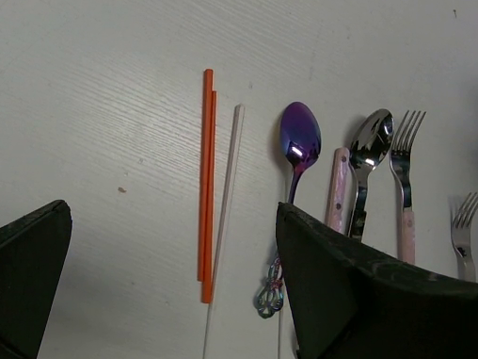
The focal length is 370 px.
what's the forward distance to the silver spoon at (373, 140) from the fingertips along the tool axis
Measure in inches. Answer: Something like 6.2 in.
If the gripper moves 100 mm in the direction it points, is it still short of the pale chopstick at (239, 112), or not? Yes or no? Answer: Yes
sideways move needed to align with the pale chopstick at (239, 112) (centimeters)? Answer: Close to 5.4 cm right.
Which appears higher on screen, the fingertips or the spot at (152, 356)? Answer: The fingertips are higher in the 2D image.
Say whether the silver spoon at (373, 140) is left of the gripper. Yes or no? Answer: No
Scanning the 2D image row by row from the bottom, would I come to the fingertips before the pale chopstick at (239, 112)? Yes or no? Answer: Yes.
